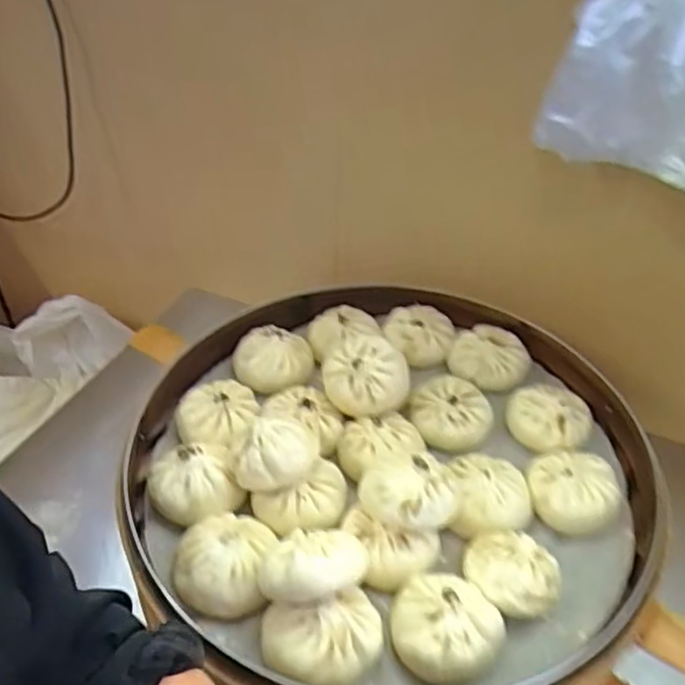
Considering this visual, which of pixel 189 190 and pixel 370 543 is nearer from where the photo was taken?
pixel 370 543

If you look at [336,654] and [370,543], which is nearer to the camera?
[336,654]

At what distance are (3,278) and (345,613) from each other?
3.540 ft

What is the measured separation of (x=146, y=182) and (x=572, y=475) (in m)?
0.740

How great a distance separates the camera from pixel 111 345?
1.205 meters

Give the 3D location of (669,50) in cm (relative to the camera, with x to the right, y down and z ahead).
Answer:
(29.2, -26.1, 60.4)

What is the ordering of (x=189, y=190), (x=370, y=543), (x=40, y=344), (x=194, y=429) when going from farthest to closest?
(x=40, y=344) > (x=189, y=190) > (x=194, y=429) > (x=370, y=543)

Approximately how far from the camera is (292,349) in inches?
29.43

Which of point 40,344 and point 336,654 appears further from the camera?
point 40,344

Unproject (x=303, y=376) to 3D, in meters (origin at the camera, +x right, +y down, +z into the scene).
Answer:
(-0.043, 0.037, 0.741)

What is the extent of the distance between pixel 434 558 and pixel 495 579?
2.19 inches

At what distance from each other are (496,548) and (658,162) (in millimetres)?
412

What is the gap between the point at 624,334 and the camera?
34.32 inches

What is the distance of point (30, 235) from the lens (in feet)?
3.958

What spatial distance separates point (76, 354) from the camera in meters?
1.206

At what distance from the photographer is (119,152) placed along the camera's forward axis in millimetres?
976

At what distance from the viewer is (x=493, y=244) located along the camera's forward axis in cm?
79.9

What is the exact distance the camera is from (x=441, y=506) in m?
0.576

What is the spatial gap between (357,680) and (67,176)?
81.2cm

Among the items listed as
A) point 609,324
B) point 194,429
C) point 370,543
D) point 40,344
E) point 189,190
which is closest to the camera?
point 370,543

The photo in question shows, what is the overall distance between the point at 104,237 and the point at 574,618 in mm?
943

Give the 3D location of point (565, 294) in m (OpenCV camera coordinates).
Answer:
(0.279, -0.060, 0.847)

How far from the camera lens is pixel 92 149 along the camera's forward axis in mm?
1004
